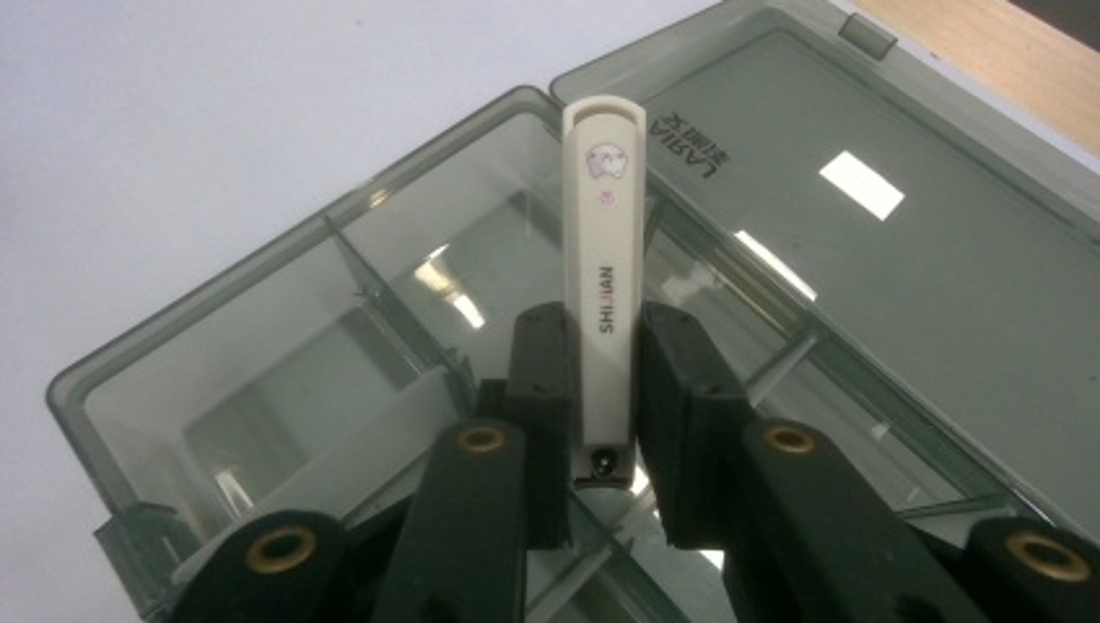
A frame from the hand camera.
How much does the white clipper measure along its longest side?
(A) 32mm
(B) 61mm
B
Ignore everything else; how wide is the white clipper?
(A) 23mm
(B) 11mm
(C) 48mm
B
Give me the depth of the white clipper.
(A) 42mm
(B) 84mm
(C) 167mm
B
